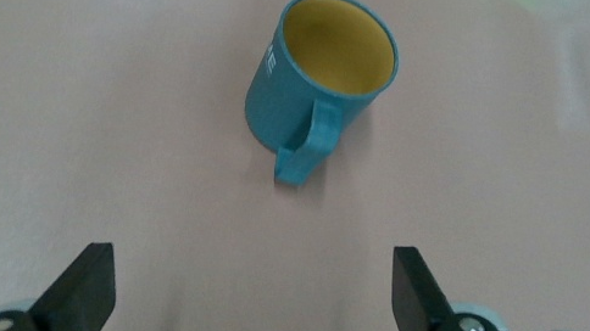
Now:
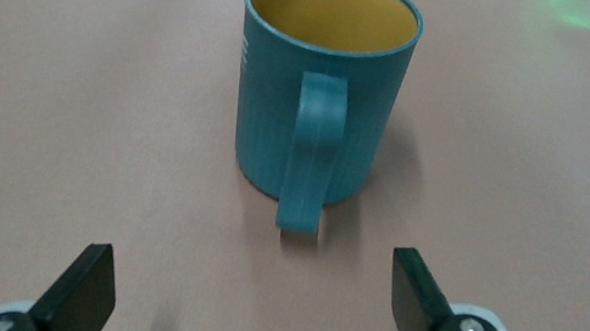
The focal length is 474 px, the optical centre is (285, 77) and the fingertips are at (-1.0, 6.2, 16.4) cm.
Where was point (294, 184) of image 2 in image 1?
[294, 164]
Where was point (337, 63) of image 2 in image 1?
[338, 100]
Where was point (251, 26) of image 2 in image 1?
[281, 57]
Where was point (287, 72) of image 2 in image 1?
[302, 94]
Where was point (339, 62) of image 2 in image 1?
[339, 100]
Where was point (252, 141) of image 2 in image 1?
[264, 118]
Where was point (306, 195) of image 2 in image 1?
[300, 169]
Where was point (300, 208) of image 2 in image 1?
[294, 174]
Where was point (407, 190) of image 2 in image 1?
[360, 153]
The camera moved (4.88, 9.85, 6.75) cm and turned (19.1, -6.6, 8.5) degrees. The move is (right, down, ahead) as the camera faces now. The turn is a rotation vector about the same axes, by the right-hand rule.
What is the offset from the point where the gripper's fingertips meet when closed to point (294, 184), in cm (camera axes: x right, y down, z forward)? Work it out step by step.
In image 1: (294, 164)
Lens distortion: small
With the camera's turn undone = (294, 164) rotated by (-19.1, 6.6, -8.5) degrees = (382, 340)
Parallax in y = 340 − 184 = 156 px
Pixels from centre = 340 − 77 = 263 px
Depth = (focal length × move down − pixels from centre × move ahead) ÷ parallax = (474 × 9.85 − 263 × 6.75) ÷ 156 = (4668.9 − 1775.25) ÷ 156 = 2893.65 ÷ 156 = 18.5 cm
Right of the camera = (x − centre x) × depth ÷ focal length = (294 − 285) × 18.5 ÷ 474 = 0.4 cm
Down from the camera = (y − centre y) × depth ÷ focal length = (184 − 77) × 18.5 ÷ 474 = 4.2 cm
Offset = (right, down, depth) − fingertips = (0.4, 4.2, 18.5) − (-1.0, 6.2, 16.4) = (1.4, -2.0, 2.1) cm
Is that point where the fingertips would close? no
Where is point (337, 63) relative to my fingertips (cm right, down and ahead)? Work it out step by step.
In image 1: (338, 100)
Lens distortion: small
With the camera's turn undone = (338, 100) rotated by (-19.1, 6.6, -8.5) degrees = (416, 256)
Parallax in y = 256 − 63 = 193 px
Pixels from centre = 256 − 77 = 179 px
Depth = (focal length × move down − pixels from centre × move ahead) ÷ parallax = (474 × 9.85 − 179 × 6.75) ÷ 193 = (4668.9 − 1208.25) ÷ 193 = 3460.65 ÷ 193 = 17.9 cm
Right of the camera = (x − centre x) × depth ÷ focal length = (337 − 285) × 17.9 ÷ 474 = 2.0 cm
Down from the camera = (y − centre y) × depth ÷ focal length = (63 − 77) × 17.9 ÷ 474 = -0.5 cm
Offset = (right, down, depth) − fingertips = (2.0, -0.5, 17.9) − (-1.0, 6.2, 16.4) = (3.0, -6.7, 1.5) cm
Is that point where the fingertips would close? no
